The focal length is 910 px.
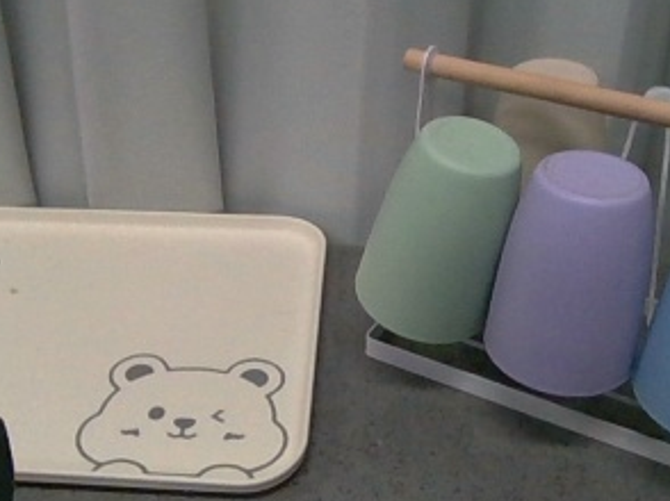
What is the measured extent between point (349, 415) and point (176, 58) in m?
0.270

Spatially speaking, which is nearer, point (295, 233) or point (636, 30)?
point (636, 30)

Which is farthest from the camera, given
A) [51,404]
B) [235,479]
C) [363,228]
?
[363,228]

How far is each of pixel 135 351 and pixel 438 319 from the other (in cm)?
19.6

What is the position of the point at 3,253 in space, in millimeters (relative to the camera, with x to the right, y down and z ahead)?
(-245, 3, 659)

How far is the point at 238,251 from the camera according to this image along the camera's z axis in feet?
2.192

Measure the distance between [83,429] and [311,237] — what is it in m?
0.240

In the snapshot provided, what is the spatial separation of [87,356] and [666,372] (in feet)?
1.099

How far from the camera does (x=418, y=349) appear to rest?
0.545 m

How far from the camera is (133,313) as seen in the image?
0.599 m

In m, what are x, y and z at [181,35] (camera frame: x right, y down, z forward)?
(-0.103, -0.145, 0.604)

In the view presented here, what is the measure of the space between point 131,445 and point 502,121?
0.283 meters

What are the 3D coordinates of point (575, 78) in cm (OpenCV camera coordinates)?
(14.6, -10.5, 55.8)

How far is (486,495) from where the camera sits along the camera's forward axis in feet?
1.550

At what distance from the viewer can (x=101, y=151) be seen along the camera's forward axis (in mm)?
654

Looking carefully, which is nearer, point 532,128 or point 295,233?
point 532,128

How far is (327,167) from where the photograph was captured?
0.661m

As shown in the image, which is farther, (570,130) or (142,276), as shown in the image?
(142,276)

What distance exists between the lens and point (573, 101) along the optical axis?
0.501 m

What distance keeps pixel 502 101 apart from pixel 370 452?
0.217m

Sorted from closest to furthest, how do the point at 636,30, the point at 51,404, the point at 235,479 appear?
the point at 235,479 → the point at 51,404 → the point at 636,30

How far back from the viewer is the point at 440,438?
0.508m

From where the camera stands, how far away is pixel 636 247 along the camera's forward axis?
42.8 cm
